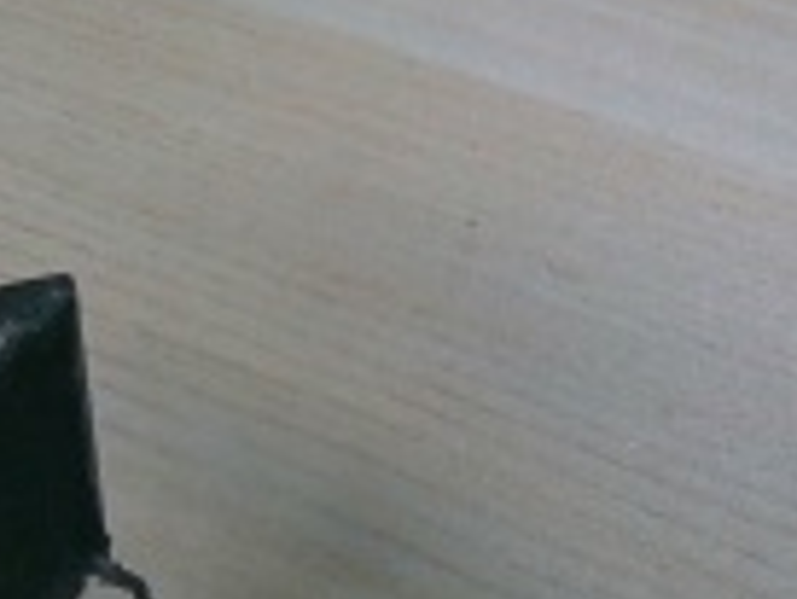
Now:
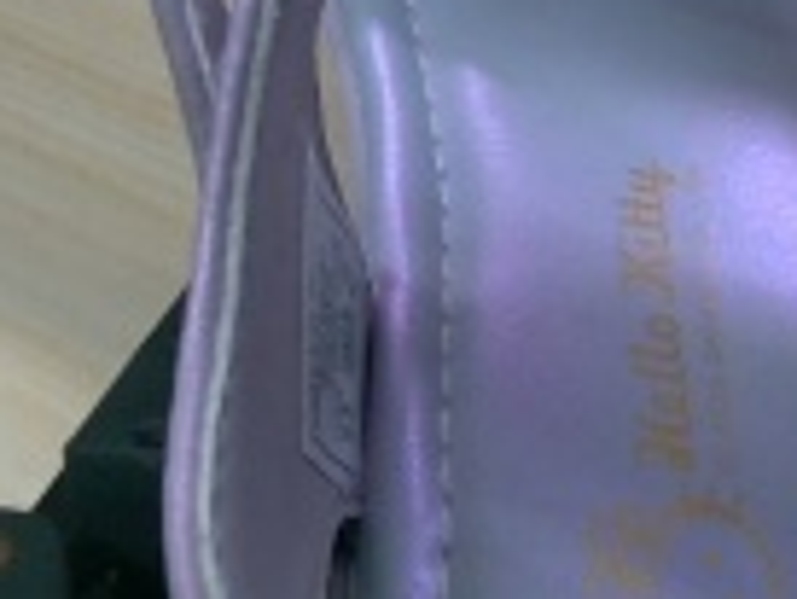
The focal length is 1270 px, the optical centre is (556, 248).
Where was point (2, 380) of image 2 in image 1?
out of view
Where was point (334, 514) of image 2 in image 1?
out of view
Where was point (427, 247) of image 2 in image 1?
out of view
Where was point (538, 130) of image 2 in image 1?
out of view
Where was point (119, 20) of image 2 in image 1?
out of view
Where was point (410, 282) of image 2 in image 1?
out of view
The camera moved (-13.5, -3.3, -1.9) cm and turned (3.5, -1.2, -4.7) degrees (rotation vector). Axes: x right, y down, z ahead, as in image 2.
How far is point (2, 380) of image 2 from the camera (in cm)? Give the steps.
Same point in image 1: out of view, so can't triangulate
Depth ≈ 17.2 cm
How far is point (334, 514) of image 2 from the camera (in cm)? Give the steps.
Same point in image 1: out of view, so can't triangulate
Depth ≈ 8.3 cm
